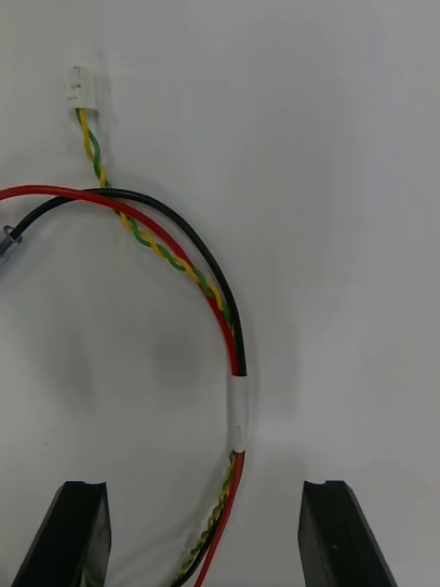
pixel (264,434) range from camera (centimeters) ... 12.3
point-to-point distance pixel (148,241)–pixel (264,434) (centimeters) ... 6.4
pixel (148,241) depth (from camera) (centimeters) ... 10.2
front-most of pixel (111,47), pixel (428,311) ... pixel (111,47)
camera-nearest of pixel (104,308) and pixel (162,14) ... pixel (162,14)
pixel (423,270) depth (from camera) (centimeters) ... 10.5
